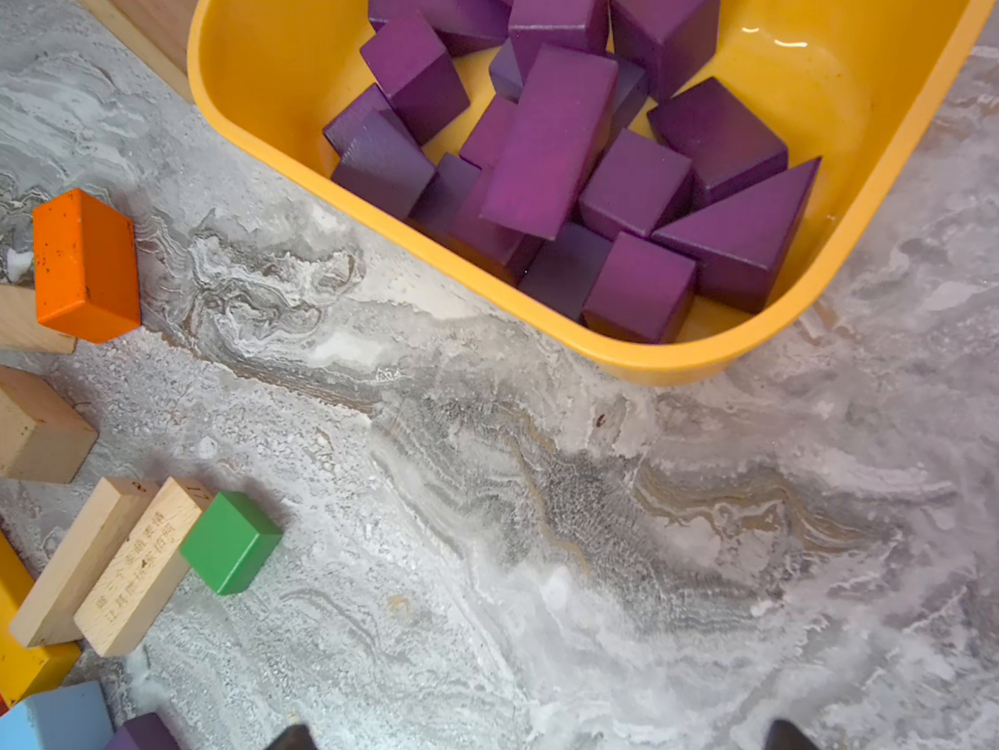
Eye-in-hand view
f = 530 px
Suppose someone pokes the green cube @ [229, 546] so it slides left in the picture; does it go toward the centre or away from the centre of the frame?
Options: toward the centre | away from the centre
away from the centre
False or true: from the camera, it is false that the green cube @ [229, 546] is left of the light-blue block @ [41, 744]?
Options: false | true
true
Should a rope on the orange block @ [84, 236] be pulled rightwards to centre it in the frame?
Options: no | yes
yes
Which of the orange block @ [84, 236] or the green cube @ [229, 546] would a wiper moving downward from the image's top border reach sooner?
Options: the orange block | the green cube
the orange block
